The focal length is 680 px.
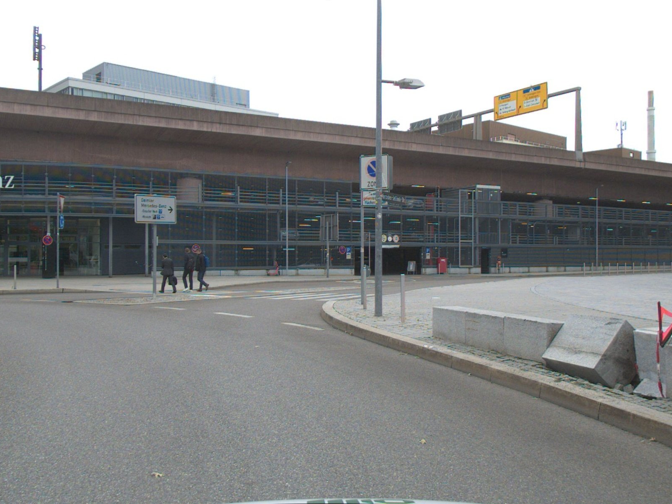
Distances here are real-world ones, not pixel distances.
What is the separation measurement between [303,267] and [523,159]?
27.0m

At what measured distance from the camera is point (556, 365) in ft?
28.3

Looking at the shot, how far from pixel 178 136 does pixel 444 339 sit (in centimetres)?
4341

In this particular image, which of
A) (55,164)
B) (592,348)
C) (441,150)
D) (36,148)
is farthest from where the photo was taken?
(441,150)

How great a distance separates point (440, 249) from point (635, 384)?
52.0m

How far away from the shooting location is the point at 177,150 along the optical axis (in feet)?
174

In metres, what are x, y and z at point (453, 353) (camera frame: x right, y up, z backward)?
(1.68, -1.39, -9.75)

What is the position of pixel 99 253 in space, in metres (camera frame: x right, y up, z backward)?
(-17.25, -0.12, -49.15)

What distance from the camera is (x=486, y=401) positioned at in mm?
7342

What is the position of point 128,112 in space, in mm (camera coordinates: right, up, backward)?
(-14528, 9287, -47246)

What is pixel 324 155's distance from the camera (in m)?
59.7

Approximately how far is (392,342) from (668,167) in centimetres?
7860

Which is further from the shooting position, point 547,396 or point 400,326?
point 400,326

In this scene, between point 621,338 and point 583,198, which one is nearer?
point 621,338

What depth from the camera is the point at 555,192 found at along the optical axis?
7500 centimetres

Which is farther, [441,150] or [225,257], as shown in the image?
[441,150]

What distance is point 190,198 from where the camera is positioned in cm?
4827

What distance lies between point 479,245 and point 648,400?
56.3m

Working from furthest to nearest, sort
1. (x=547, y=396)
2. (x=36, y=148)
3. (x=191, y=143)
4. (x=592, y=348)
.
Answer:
(x=191, y=143)
(x=36, y=148)
(x=592, y=348)
(x=547, y=396)

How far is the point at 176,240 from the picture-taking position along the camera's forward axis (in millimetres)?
47474

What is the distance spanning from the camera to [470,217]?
2475 inches

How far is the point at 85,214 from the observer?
1748 inches

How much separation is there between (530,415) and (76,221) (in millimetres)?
47479
